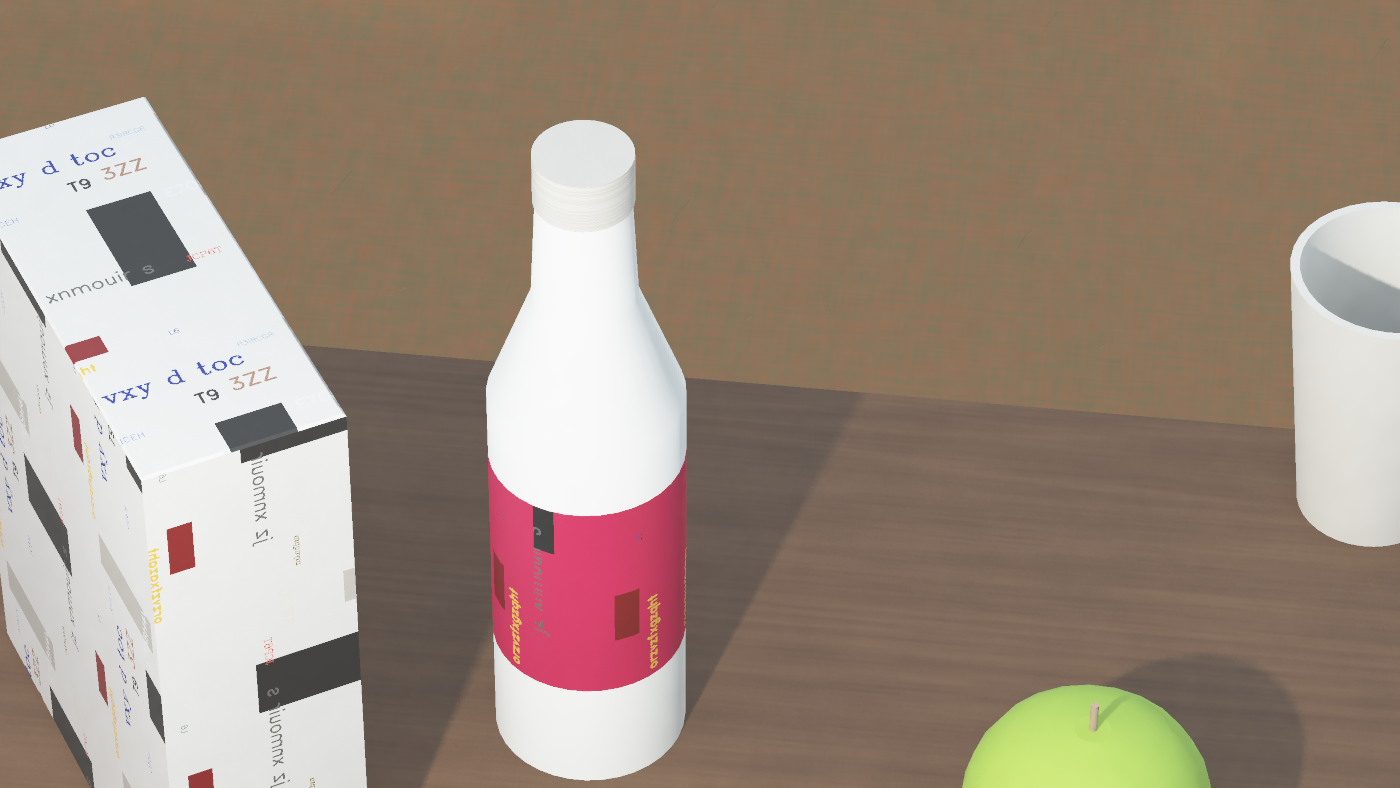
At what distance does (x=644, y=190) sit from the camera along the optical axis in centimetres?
311.4

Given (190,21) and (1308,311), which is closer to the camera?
(1308,311)

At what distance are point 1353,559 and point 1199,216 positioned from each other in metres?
1.352

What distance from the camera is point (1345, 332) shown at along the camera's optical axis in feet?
5.552

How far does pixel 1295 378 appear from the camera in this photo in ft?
5.699

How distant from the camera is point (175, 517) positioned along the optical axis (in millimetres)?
1505

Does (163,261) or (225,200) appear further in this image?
(225,200)

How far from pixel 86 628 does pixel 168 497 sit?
12.8cm

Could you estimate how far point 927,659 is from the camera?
1.724 meters

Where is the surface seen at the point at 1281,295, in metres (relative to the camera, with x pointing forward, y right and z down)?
(3.049, 0.329, -0.056)

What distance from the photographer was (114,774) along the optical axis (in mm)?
1641

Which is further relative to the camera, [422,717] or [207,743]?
[422,717]

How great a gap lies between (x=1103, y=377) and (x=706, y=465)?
4.036 feet

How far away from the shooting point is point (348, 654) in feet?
5.159

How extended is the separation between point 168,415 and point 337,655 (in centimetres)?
10.3

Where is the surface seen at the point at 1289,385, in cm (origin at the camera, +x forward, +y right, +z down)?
(299.4, 32.7, -0.5)

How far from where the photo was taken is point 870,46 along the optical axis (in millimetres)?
3211
